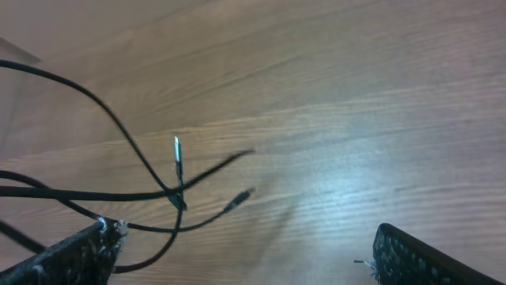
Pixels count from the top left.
> The gripper must shift which way to line up with the small plug located at <243, 196>, left or right?
left
> The small plug located at <243, 196> — depth? [metres] Digits only.
0.483
